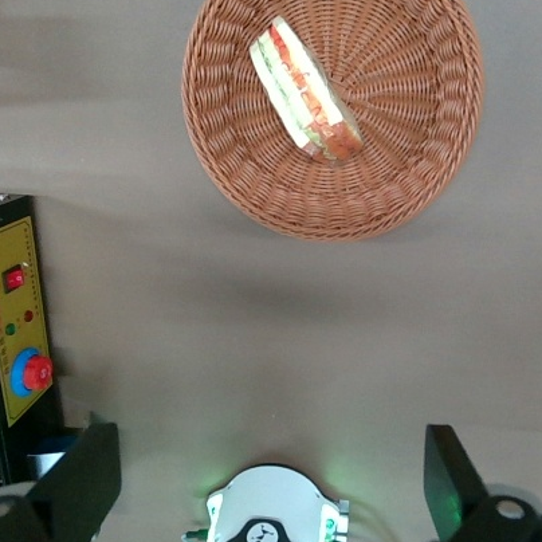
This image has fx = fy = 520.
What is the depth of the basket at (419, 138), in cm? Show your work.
Physical span: about 29.3 cm
Edges: (181, 88), (482, 88)
Span in pixels = 482 - 181 = 301 px
Depth = focal length * physical span / span in pixels = 520 * 29.3 / 301 = 50.6 cm
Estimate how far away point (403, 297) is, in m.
0.632
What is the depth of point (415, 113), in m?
0.549
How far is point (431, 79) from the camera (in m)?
0.536
